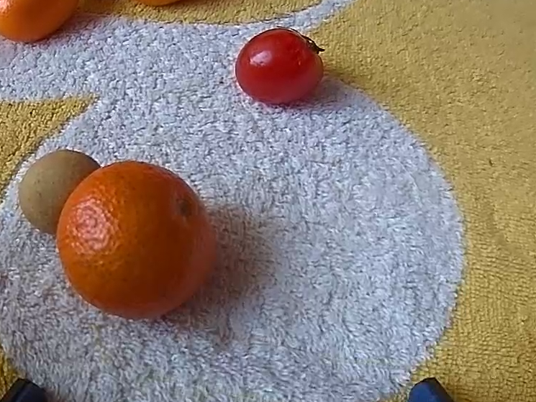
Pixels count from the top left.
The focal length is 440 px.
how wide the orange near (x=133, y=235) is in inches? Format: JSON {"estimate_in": 1.5}
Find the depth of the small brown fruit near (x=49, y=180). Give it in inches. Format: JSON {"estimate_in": 4.6}
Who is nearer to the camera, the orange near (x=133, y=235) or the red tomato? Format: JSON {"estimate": "orange"}
